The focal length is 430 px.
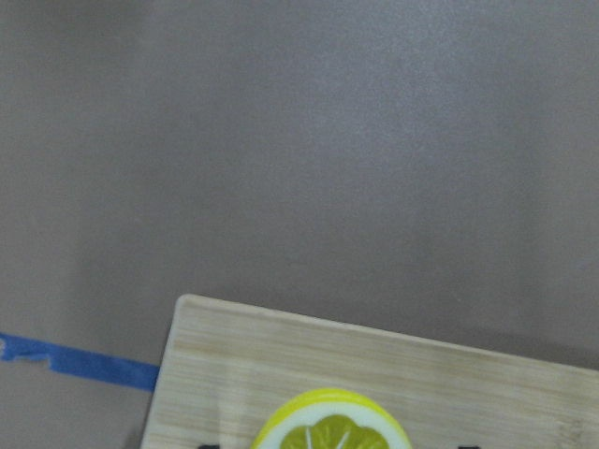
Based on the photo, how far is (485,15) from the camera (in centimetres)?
21.9

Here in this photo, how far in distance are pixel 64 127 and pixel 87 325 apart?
87mm

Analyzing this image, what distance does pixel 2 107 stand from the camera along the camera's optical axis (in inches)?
7.48

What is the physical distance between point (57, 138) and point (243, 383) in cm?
13.2

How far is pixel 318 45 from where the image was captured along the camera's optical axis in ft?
0.683

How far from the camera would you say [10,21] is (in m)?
0.198

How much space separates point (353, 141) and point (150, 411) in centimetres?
13.8

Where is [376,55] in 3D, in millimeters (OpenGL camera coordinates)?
(37, 81, -209)

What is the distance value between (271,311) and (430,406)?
69 mm

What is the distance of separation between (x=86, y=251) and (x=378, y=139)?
13.7 cm

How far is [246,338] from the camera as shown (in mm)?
162

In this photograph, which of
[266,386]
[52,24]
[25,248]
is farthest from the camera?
[52,24]

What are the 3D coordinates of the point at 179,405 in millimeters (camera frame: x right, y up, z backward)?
(-44, -66, -156)

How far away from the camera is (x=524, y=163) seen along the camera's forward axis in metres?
0.204

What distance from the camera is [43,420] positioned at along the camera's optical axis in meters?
0.166

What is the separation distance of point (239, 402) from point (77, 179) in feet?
0.380

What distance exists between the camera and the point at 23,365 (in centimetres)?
16.9

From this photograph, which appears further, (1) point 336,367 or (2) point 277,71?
(2) point 277,71

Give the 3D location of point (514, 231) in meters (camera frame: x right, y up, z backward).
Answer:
(0.097, -0.004, -0.197)

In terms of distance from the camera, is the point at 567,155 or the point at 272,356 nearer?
the point at 272,356

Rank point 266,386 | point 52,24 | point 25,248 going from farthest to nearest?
1. point 52,24
2. point 25,248
3. point 266,386

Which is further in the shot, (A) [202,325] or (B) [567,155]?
(B) [567,155]

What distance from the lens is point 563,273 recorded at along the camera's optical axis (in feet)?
0.639
